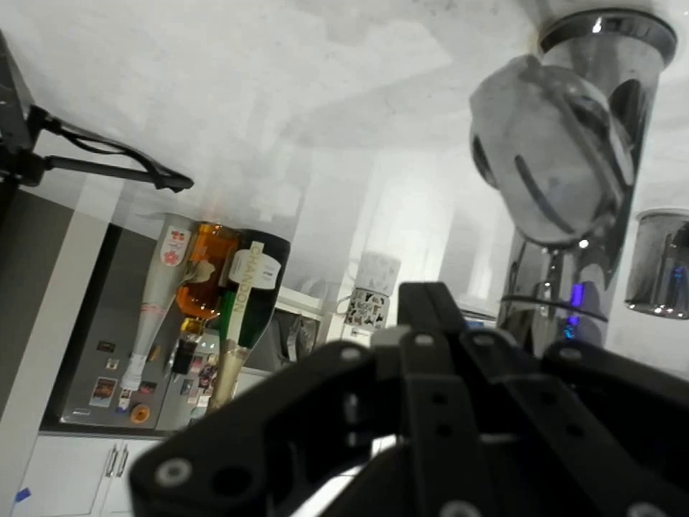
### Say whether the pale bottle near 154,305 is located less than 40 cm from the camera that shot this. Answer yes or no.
No.

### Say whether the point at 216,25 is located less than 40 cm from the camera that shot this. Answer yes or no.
Yes.

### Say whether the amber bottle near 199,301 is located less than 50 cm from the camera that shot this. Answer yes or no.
No.

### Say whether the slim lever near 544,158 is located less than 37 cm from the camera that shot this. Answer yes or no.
Yes.

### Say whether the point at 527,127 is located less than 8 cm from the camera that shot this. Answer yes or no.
No.

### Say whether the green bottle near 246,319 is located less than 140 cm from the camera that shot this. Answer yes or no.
Yes.

